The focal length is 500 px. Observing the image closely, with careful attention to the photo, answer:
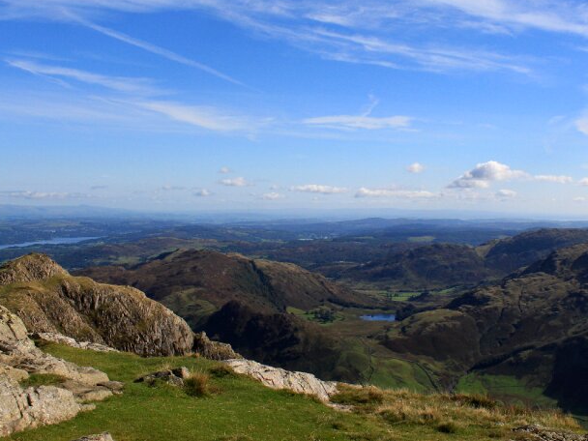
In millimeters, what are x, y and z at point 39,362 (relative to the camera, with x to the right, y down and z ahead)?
(-11812, 6706, 25245)

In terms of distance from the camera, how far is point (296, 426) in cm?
2149

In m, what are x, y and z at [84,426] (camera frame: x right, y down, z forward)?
(-7.39, 7.40, 19.02)

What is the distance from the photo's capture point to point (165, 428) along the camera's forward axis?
63.4ft

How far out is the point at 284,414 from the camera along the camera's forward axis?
23166 millimetres

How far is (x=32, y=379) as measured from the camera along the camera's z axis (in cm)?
2332

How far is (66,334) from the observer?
54241 millimetres

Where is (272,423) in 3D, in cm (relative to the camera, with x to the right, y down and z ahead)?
(-84, 869, 2164)

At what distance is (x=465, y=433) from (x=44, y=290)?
5006 centimetres

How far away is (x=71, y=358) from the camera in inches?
1254

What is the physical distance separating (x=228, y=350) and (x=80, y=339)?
15.1 metres

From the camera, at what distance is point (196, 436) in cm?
1881

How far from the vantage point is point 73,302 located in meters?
59.6

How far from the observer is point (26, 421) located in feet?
59.7

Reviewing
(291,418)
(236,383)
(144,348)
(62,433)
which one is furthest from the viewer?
(144,348)

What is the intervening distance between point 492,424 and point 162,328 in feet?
152

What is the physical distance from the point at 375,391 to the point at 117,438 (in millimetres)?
16718

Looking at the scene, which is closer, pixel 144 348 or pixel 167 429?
pixel 167 429

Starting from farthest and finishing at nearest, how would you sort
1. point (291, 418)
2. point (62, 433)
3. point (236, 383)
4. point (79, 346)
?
point (79, 346) > point (236, 383) > point (291, 418) > point (62, 433)

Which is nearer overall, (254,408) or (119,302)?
(254,408)

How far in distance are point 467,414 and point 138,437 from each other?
16184mm

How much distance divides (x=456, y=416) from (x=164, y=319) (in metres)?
45.0
